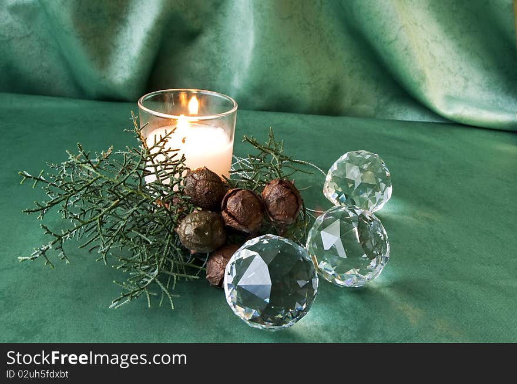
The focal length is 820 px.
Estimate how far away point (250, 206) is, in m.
0.457
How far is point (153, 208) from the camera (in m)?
0.468
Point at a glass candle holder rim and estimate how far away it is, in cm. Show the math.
Pixel: (188, 90)
Edges: (138, 102), (237, 105)
Size in the image = √((237 - 138)² + (105 - 102)²) = 99 px
True size ≈ 6.5 cm
Distance = focal length · true size / size in the image = 820 · 6.5 / 99 = 53.8 cm
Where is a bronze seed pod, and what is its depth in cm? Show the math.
Pixel: (202, 231)
Edges: (177, 232), (224, 230)
Size in the image = √((224 - 177)² + (232 - 230)²) = 47 px
True size ≈ 2.6 cm
Distance = focal length · true size / size in the image = 820 · 2.6 / 47 = 45.4 cm
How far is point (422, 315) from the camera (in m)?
0.471
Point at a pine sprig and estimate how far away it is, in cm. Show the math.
Pixel: (143, 208)
Edges: (27, 213), (305, 171)
Size in the image = √((305 - 27)² + (213 - 171)²) = 281 px
True size ≈ 16.1 cm
Distance = focal length · true size / size in the image = 820 · 16.1 / 281 = 47.0 cm
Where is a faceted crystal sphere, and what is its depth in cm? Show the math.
Pixel: (270, 283)
Edges: (268, 329), (272, 235)
Size in the image = √((272 - 268)² + (329 - 235)²) = 94 px
True size ≈ 4.9 cm
Distance = focal length · true size / size in the image = 820 · 4.9 / 94 = 42.7 cm
